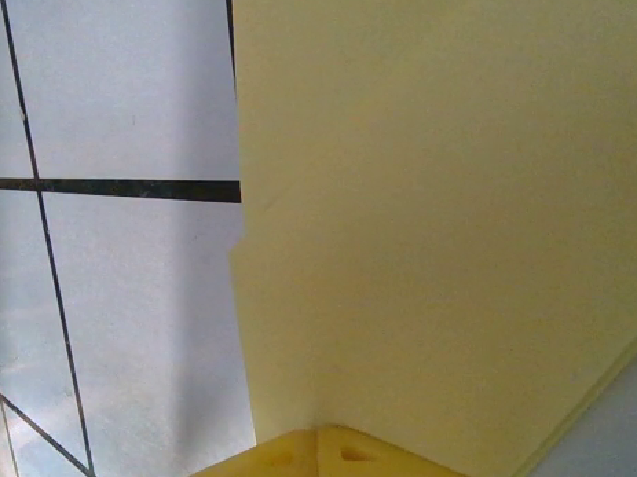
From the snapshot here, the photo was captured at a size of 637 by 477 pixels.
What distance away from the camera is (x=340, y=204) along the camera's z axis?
7.9cm

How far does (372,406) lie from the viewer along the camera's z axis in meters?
0.082

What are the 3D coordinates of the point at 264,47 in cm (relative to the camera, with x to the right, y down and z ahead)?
(-0.8, -2.9, 8.4)

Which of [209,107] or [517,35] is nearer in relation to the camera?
[517,35]

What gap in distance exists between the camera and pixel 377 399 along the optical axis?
0.082 metres

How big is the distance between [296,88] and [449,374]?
4.6cm

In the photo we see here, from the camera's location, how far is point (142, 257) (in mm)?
125

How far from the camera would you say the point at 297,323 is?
3.58 inches

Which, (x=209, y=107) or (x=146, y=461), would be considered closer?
(x=209, y=107)

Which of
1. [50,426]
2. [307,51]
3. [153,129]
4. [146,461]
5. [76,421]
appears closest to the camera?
[307,51]

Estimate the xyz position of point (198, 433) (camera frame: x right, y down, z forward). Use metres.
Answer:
(-0.028, 0.045, 0.124)

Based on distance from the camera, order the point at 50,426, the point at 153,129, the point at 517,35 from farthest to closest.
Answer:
the point at 50,426 → the point at 153,129 → the point at 517,35

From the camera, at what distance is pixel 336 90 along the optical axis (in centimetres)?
7.6

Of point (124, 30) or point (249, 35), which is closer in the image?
point (249, 35)

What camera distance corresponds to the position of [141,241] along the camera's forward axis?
12.4cm

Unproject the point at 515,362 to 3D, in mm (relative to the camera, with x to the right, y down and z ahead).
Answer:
(24, 15, 66)

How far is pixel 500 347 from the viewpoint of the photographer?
0.219ft

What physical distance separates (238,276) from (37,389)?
5.89 inches

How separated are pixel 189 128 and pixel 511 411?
7.3 cm

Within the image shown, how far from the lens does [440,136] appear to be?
0.219ft

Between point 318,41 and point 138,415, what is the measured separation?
0.370 ft

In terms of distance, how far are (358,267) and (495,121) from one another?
0.029 meters

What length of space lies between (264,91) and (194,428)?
3.14 inches
